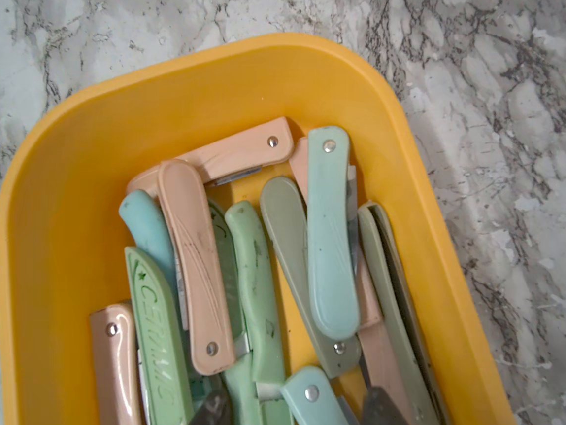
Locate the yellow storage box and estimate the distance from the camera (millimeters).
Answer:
(58, 234), 148 millimeters

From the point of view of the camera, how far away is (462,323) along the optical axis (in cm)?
10.9

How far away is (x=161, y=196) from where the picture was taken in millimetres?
159

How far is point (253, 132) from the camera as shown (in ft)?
0.585

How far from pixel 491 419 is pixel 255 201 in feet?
0.439

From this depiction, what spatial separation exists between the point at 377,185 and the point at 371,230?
2.0cm

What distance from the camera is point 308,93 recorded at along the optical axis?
160mm

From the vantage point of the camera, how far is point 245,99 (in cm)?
16.2

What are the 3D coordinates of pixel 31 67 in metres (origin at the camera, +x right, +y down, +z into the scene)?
(-0.164, -0.088, 0.221)

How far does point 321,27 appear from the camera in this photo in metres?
0.211

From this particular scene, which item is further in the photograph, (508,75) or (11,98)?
(11,98)

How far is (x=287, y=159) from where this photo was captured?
18.1 centimetres

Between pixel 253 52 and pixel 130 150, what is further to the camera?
pixel 130 150

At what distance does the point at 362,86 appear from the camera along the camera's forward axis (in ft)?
0.440

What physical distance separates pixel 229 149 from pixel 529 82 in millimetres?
178

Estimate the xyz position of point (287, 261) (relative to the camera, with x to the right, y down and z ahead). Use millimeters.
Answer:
(3, 23, 165)

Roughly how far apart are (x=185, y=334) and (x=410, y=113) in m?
0.165

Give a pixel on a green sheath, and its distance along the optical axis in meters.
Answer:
[158,352], 0.144 meters

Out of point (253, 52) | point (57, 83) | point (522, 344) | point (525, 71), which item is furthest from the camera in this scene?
point (57, 83)
